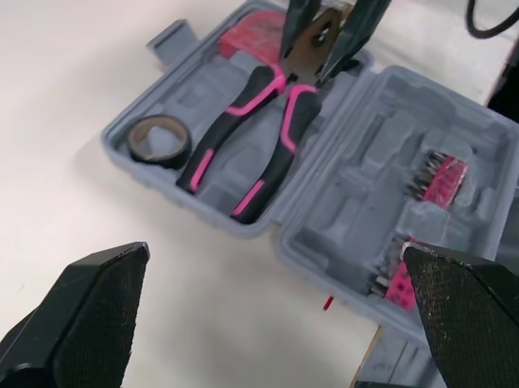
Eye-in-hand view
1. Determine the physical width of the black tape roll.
4.2 centimetres wide.
